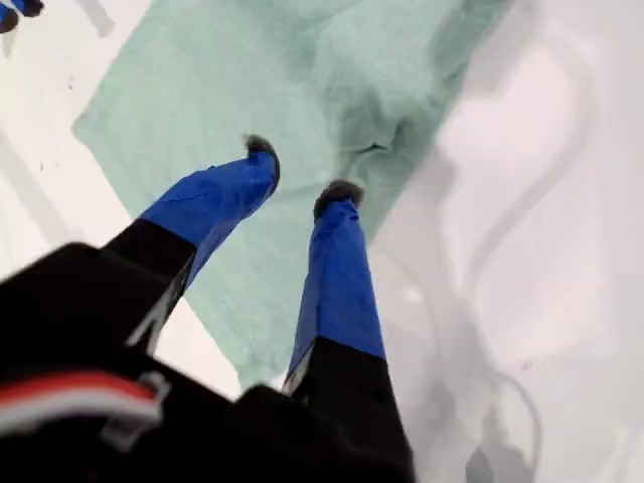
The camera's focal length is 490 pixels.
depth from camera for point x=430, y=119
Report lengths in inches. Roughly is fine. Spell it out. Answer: Twelve inches.
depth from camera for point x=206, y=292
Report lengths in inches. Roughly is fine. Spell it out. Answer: Sixteen inches.
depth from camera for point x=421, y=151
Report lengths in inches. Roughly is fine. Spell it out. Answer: Twelve inches.
